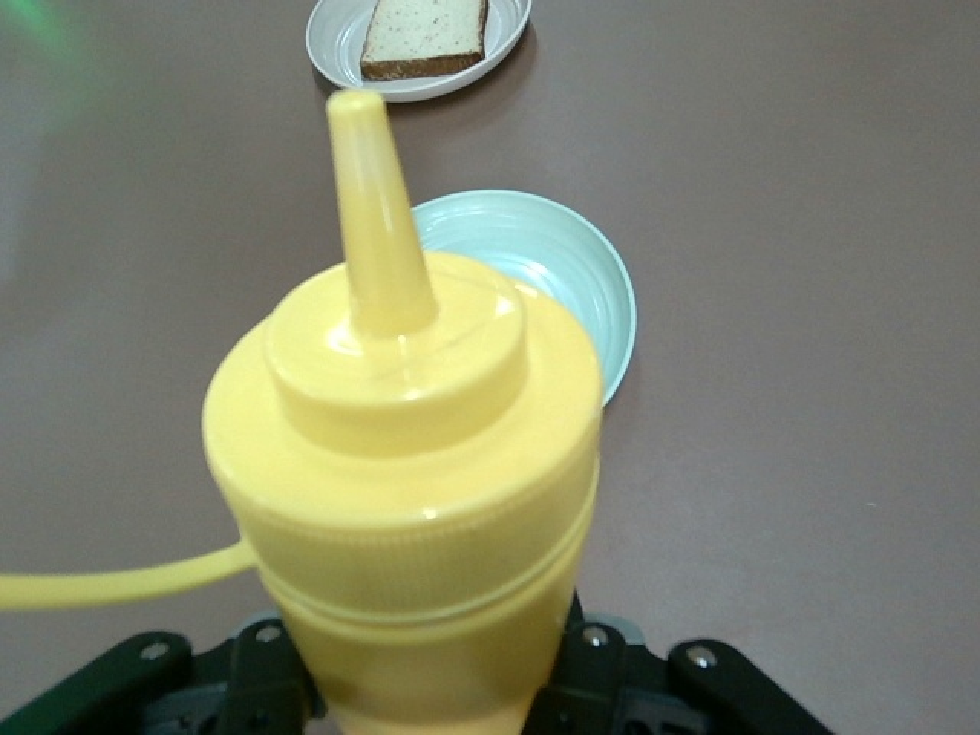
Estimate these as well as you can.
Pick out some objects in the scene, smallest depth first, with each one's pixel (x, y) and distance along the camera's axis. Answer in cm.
- light blue plate: [539, 242]; 39.7 cm
- bread slice: [406, 39]; 50.3 cm
- white plate: [337, 29]; 52.6 cm

